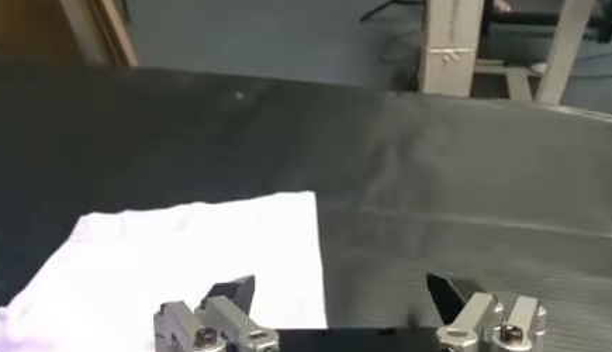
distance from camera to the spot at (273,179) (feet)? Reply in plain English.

Depth: 1.0 feet.

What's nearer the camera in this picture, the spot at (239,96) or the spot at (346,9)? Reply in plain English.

That's the spot at (239,96).

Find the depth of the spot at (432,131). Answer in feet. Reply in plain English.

The spot at (432,131) sits about 1.1 feet away.

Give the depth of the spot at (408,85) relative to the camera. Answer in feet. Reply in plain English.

Roughly 6.0 feet from the viewpoint.

